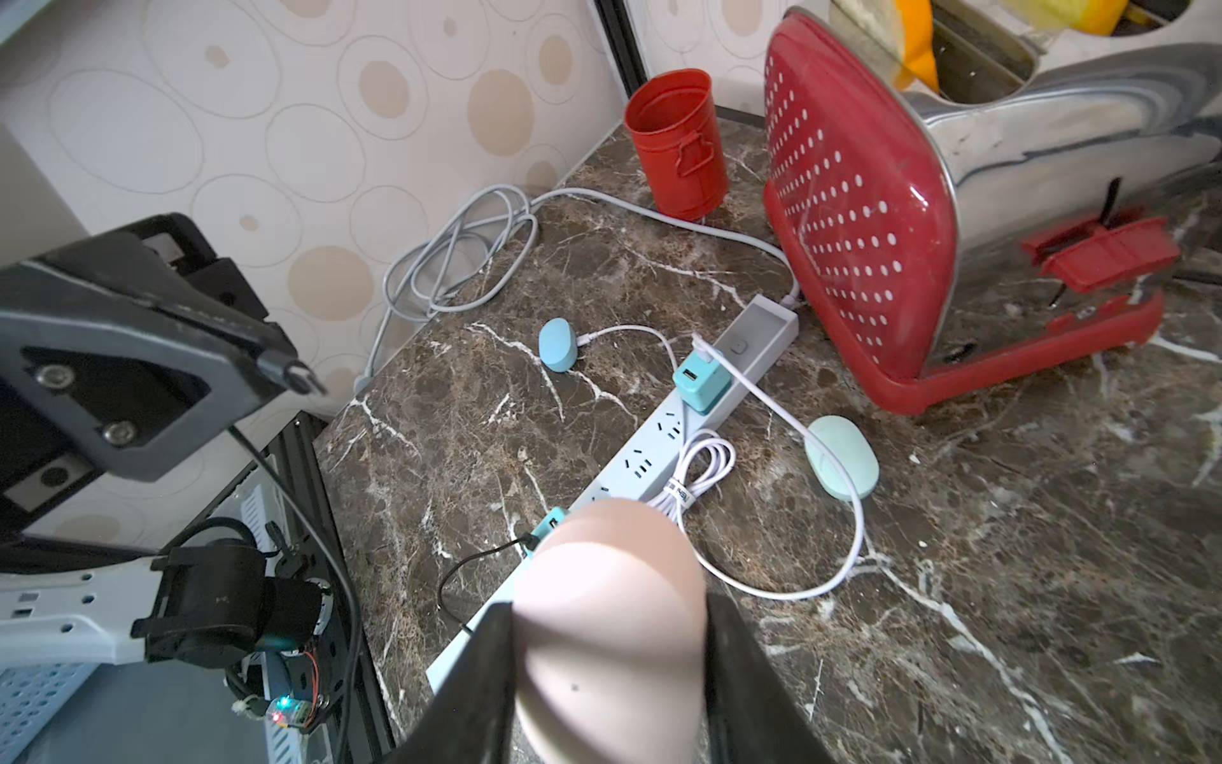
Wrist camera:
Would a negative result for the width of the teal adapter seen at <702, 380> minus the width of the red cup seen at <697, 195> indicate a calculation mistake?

No.

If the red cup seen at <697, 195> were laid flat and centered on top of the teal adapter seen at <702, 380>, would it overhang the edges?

Yes.

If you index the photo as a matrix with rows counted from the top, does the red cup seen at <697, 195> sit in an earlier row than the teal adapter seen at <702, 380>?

Yes.

